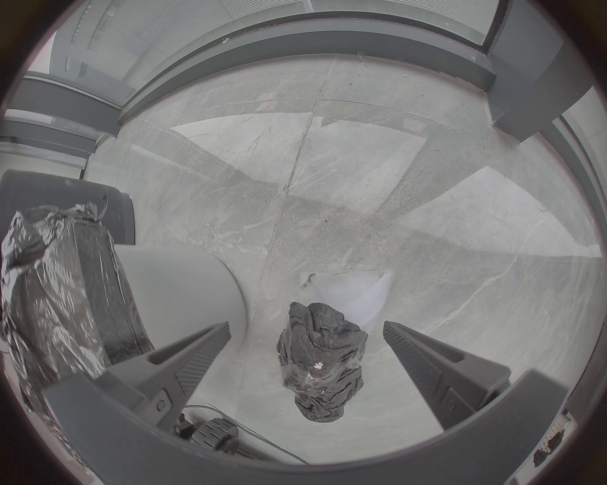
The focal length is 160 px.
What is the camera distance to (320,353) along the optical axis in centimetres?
11.4

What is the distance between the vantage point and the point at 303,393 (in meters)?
0.108

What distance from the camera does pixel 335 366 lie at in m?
0.112

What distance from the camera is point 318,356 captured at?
0.113m

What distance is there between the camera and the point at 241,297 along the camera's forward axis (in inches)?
7.75
